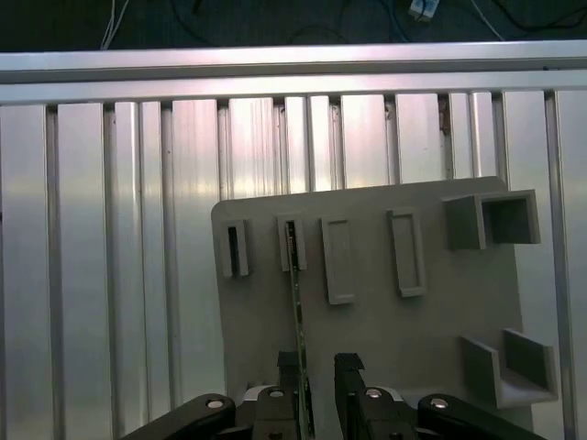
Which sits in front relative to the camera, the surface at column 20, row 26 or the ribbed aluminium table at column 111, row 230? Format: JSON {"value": "ribbed aluminium table at column 111, row 230"}
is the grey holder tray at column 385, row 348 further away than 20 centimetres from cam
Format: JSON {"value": true}
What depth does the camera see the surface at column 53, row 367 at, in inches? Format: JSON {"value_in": 9.7}
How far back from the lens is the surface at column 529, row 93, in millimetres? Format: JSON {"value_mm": 263}
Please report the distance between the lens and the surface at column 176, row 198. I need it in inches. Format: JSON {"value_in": 10.0}
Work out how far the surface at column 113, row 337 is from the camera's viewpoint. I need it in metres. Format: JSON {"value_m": 0.248}
